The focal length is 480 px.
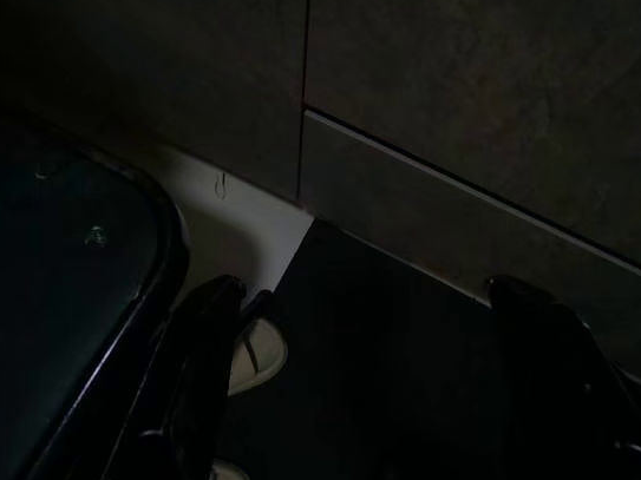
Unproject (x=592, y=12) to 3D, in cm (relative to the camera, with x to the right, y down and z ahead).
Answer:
(13.2, -11.1, 22.9)

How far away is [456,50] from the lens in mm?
292

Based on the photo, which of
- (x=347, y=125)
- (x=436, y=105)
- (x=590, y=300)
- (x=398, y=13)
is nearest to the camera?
(x=398, y=13)

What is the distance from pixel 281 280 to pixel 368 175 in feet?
0.982

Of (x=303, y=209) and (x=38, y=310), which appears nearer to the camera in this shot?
(x=38, y=310)

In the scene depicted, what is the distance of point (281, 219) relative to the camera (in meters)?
0.767

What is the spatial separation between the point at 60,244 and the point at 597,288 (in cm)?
48.2

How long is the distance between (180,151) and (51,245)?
1.613 feet

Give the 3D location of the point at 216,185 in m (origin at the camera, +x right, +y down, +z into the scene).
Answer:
(-0.169, -0.088, 0.784)

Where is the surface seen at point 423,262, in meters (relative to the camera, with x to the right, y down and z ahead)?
(0.145, 0.032, 0.677)

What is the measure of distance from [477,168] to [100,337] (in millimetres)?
310

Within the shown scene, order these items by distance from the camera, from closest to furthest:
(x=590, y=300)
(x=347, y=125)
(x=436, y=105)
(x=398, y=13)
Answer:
(x=398, y=13)
(x=436, y=105)
(x=347, y=125)
(x=590, y=300)

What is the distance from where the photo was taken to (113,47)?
512 millimetres

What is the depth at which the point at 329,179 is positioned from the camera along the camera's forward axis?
0.553 metres

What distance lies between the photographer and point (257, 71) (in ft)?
1.376

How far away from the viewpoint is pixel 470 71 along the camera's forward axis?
0.302m

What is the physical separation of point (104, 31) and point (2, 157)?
0.203m

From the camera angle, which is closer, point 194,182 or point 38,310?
point 38,310

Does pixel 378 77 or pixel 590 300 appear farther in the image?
pixel 590 300

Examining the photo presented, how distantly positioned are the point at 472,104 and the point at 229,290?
273 mm

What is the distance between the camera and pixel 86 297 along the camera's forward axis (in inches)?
12.81

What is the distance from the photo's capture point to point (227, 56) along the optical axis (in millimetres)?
420

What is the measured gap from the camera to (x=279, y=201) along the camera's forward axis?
0.776m
